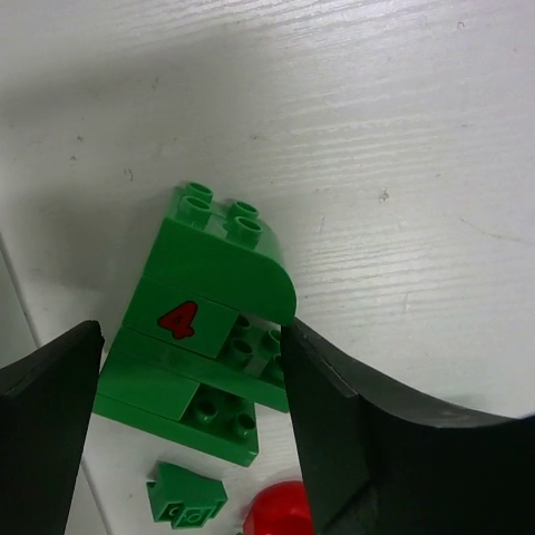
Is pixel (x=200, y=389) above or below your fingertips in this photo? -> below
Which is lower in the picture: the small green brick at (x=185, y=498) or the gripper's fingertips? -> the small green brick at (x=185, y=498)
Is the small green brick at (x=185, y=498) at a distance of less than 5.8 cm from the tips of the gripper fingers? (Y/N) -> N
